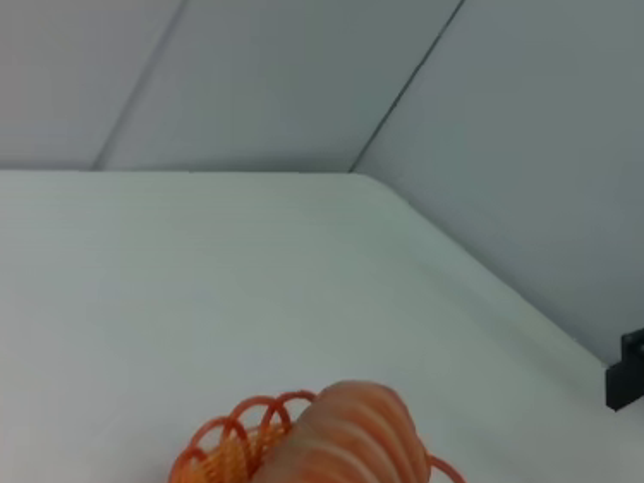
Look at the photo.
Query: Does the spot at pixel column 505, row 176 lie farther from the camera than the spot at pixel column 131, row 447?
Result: yep
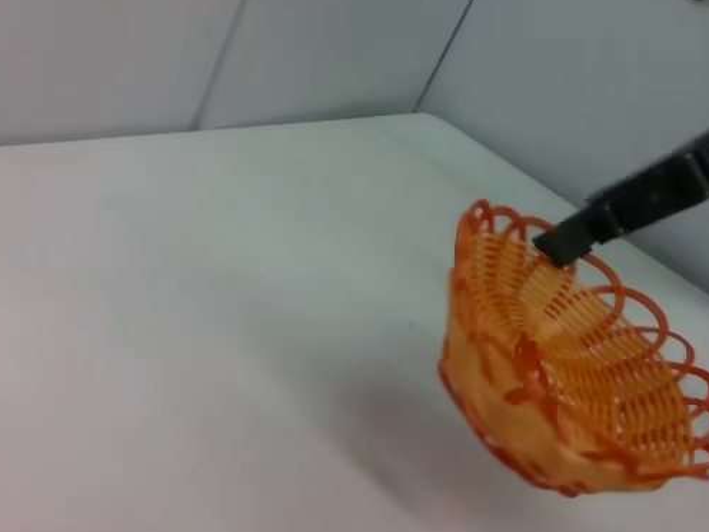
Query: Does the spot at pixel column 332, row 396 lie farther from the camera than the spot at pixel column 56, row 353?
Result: yep
